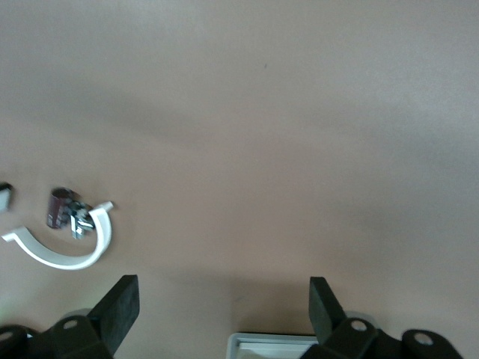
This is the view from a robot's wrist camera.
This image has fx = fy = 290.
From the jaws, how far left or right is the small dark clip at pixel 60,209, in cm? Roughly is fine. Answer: 27 cm to the left
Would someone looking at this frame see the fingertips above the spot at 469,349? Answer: Yes
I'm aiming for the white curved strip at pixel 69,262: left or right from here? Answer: Left
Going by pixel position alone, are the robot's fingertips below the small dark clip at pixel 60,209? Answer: Yes
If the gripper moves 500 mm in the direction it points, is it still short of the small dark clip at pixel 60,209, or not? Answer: No
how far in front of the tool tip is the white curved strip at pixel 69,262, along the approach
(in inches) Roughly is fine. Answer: 13 in
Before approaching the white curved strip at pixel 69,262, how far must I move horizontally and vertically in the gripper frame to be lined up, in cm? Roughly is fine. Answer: 28 cm to the left, 10 cm down
